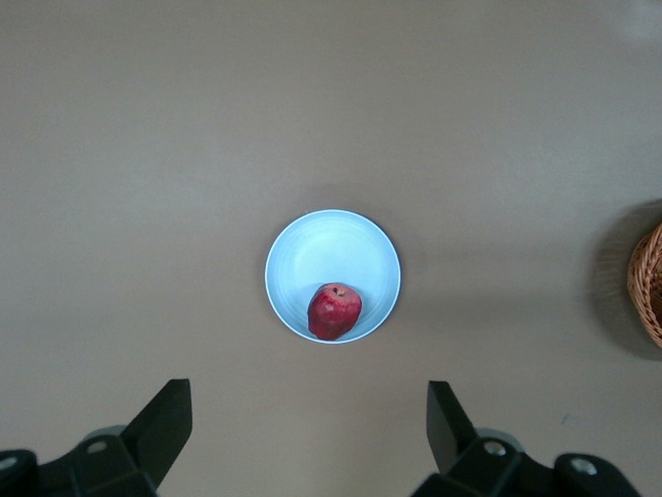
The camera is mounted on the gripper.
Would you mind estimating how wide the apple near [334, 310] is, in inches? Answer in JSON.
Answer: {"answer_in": 2.8}
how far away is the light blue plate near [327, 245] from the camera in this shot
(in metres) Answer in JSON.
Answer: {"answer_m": 0.605}
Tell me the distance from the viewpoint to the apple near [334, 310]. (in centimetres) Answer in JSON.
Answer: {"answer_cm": 55.9}
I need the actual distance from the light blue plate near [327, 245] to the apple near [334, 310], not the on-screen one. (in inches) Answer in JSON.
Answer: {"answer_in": 4.0}
